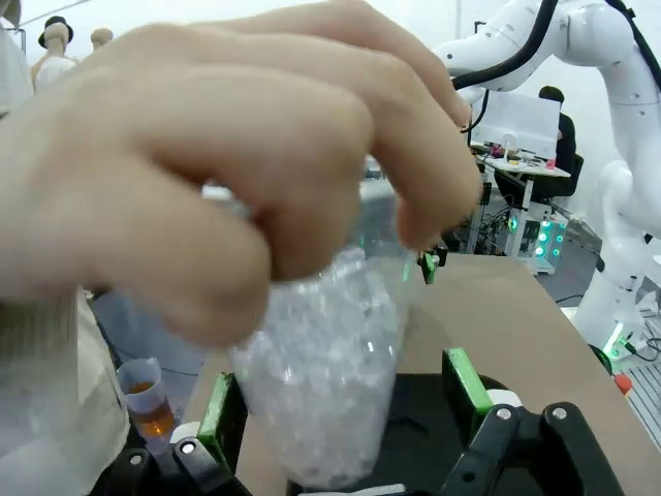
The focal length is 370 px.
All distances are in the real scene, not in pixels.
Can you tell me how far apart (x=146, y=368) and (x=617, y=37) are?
1.615m

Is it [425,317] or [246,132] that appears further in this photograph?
[425,317]

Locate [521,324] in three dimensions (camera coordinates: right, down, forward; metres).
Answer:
(0.302, 0.094, 0.568)

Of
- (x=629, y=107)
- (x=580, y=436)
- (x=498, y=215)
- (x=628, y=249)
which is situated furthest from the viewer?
(x=498, y=215)

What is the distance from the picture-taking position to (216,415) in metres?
0.115

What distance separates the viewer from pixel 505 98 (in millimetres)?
2013

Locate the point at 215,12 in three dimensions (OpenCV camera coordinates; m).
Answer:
(-1.269, -2.598, 3.009)

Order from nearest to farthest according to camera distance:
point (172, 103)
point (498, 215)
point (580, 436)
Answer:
point (172, 103) < point (580, 436) < point (498, 215)

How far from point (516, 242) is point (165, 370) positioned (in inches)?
92.97

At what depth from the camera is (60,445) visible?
272 mm

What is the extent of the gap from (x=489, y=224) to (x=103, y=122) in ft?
8.911

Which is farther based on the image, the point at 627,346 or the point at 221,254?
the point at 627,346

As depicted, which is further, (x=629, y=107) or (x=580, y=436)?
(x=629, y=107)

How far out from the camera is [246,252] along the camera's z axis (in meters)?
0.066

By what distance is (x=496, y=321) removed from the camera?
0.573 metres

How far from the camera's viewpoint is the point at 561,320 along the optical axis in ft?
1.914

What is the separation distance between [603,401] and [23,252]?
596mm

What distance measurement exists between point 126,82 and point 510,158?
8.507ft

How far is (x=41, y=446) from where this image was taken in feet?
0.813

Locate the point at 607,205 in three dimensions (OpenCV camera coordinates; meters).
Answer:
(0.542, -0.129, 0.610)

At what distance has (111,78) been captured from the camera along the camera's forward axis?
0.211 ft

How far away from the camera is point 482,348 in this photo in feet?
1.684
